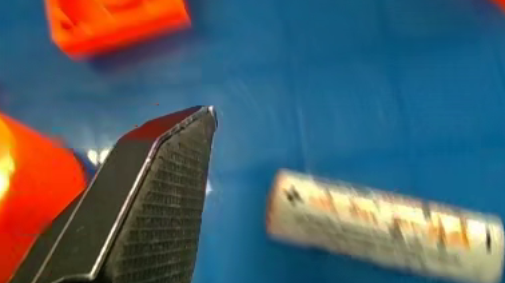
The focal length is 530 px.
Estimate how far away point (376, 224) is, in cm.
11.5
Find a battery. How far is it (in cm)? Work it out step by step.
Position in the image: (385, 231)
Endpoints: (379, 265), (396, 193)
Span in pixels = sqrt((396 - 379)^2 + (265 - 193)^2) = 74 px
True span: about 1.6 cm
Distance from the camera = focal length * true span / span in pixels = 530 * 1.6 / 74 = 11.5 cm
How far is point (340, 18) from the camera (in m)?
0.139
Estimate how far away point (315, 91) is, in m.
0.133
